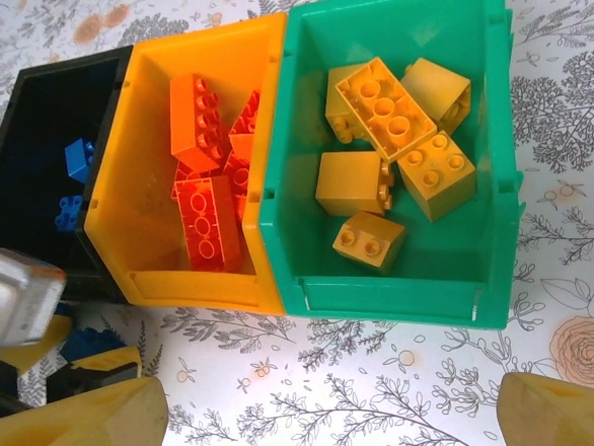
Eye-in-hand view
For the red-orange lego located at [199, 132] and the blue lego located at [79, 151], the object farther from the fingertips of the gripper is the blue lego.
In this photo, the way the blue lego located at [79, 151] must go, left or right, to reach the yellow-orange brick located at [438, 174] is right.
versus the yellow-orange brick located at [438, 174], the blue lego located at [79, 151] in camera depth: farther
